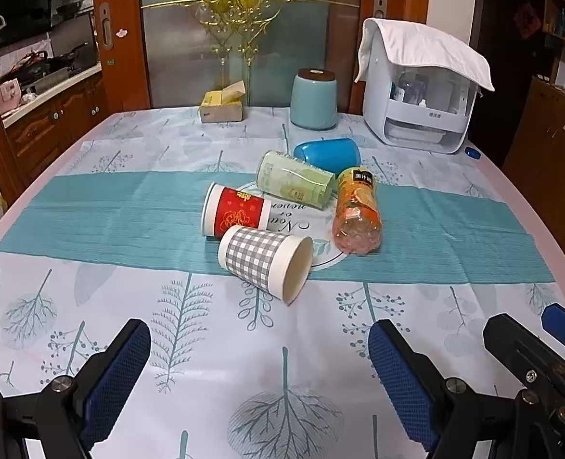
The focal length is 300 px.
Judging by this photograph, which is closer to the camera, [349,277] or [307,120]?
[349,277]

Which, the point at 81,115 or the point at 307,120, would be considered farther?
the point at 81,115

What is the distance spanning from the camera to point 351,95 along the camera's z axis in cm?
80.0

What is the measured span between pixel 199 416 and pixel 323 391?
0.375 ft

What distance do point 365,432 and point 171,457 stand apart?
0.560 feet

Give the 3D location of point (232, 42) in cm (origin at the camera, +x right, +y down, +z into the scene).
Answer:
(-12.6, -52.2, 69.6)

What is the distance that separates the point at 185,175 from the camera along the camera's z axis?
1.621 feet

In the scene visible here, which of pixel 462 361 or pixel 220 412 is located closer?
pixel 220 412

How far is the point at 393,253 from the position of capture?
0.39 metres

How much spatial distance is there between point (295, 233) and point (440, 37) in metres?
0.57

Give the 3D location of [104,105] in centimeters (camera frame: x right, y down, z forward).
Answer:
(-123.5, -90.4, 169.5)

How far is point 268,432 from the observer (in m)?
0.21

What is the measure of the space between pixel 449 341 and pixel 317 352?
6.25 inches

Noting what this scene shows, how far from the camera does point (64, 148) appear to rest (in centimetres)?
132.1

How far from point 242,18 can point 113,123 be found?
45.8 cm

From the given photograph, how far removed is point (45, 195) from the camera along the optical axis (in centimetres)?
43.6

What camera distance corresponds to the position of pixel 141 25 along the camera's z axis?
617mm

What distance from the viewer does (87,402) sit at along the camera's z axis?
5.7 centimetres

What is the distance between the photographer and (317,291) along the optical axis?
12.95 inches

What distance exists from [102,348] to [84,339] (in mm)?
27

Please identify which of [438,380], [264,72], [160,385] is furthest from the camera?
[264,72]

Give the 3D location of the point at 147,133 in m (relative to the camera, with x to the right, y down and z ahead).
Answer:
(-0.319, -0.233, 0.631)

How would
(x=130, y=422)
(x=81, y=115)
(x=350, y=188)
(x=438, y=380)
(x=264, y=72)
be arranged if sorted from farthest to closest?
(x=81, y=115), (x=264, y=72), (x=350, y=188), (x=130, y=422), (x=438, y=380)
